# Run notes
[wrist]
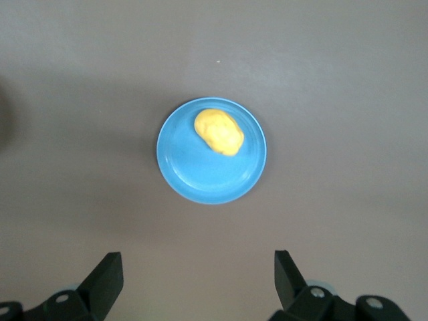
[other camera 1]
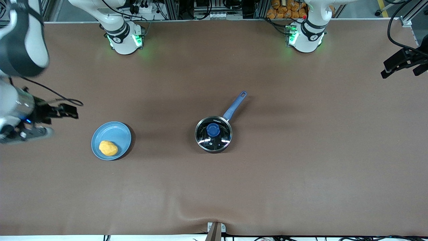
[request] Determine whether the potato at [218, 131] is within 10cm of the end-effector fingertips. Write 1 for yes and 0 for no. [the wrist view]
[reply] 0
